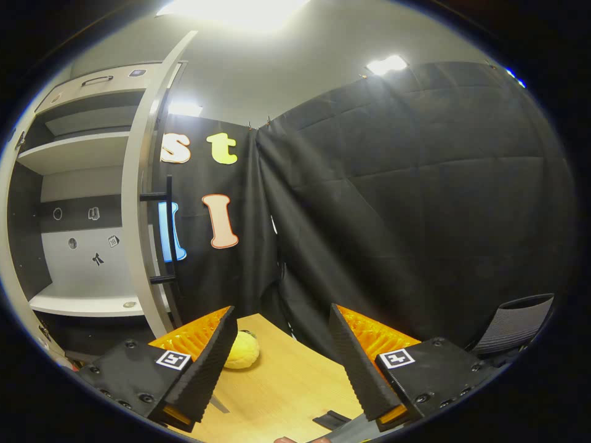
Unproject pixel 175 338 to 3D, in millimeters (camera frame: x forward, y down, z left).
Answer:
(78, 77, 68)

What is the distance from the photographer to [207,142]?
0.99 meters

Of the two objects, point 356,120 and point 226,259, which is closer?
point 356,120

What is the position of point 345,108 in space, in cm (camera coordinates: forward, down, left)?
(76.2, -60.0, -24.1)

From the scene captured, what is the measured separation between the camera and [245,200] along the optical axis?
107.5 centimetres

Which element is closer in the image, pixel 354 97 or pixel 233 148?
pixel 354 97

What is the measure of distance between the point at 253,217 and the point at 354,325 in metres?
0.99

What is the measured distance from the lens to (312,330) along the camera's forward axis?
0.83m

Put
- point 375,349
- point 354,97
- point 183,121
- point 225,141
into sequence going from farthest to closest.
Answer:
1. point 225,141
2. point 183,121
3. point 354,97
4. point 375,349

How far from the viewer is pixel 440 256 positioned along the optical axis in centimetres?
50.5

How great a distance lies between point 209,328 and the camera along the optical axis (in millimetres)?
99

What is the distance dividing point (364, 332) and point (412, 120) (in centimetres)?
79.1

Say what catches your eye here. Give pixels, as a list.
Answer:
- wooden table (282, 388)

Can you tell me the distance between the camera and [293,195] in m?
0.98

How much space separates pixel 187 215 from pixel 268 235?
0.45 m

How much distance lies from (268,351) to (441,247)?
0.71m

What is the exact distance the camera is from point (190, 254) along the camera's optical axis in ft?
2.49

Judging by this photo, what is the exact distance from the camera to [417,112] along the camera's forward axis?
0.53 metres
